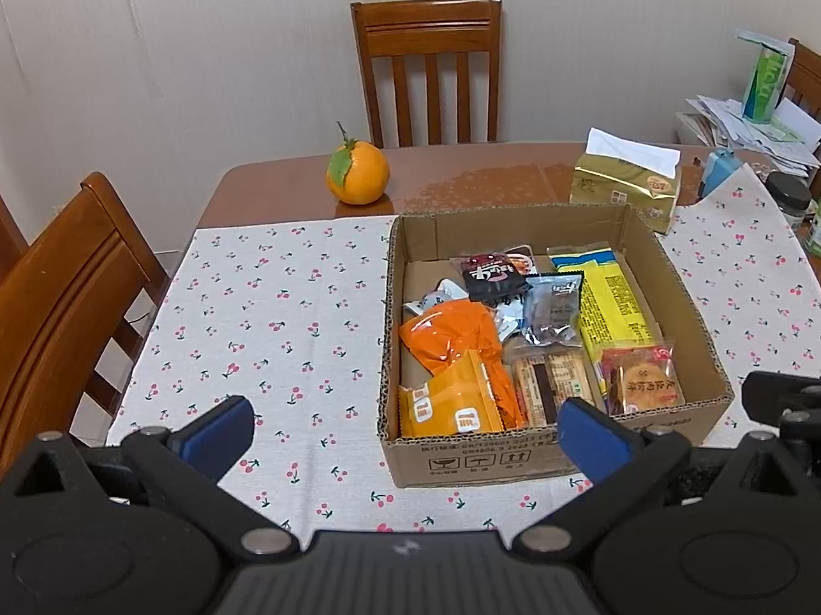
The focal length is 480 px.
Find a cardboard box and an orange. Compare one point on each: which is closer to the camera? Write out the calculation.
Cardboard box: pixel (423, 241), depth ≈ 47.9 cm
Orange: pixel (356, 169), depth ≈ 55.7 cm
Depths: 47.9 < 55.7
Closer: cardboard box
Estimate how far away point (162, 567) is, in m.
0.05
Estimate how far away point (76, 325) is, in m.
0.44
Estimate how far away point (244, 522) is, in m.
0.06
